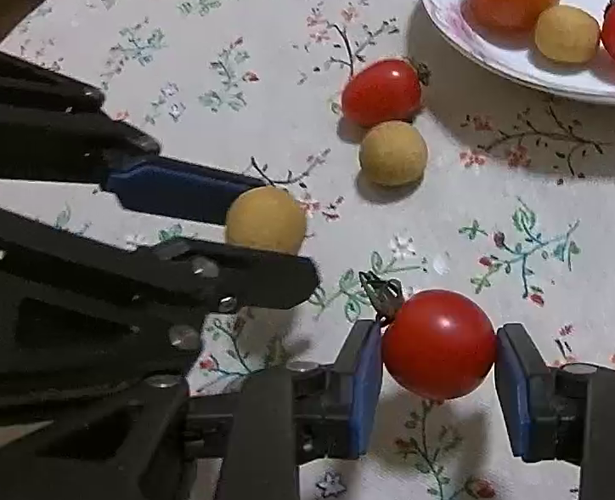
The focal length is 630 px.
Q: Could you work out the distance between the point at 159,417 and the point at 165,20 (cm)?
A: 32.2 cm or so.
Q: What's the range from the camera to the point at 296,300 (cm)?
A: Estimated at 18.0 cm.
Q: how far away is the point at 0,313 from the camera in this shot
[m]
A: The camera is 0.105 m from the point at 0,313.
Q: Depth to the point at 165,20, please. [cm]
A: Approximately 35.7 cm.
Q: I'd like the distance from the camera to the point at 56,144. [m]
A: It's roughly 0.167 m from the lens.
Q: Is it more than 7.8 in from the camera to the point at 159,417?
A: No.
